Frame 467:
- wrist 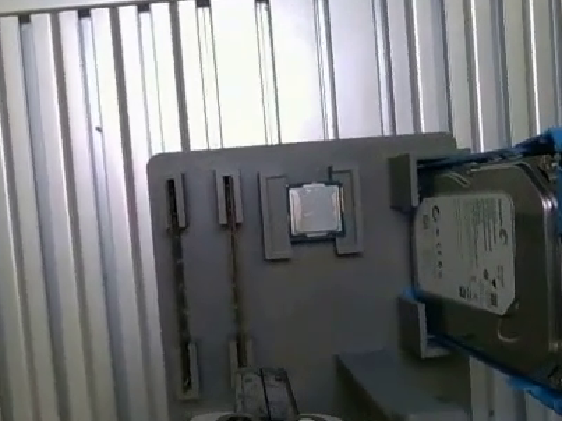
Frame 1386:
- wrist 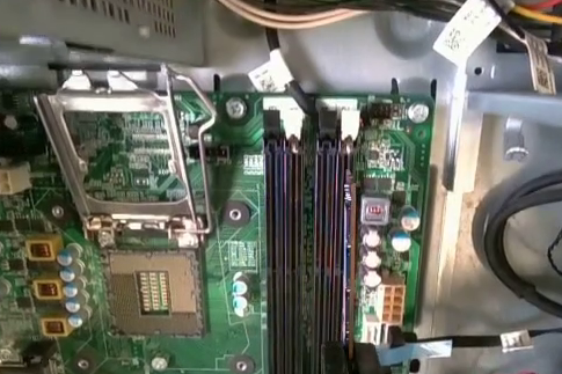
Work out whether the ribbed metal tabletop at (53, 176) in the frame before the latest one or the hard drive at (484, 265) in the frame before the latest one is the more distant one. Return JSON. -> {"value": "ribbed metal tabletop"}
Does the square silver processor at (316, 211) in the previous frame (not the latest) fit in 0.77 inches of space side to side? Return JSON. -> {"value": false}
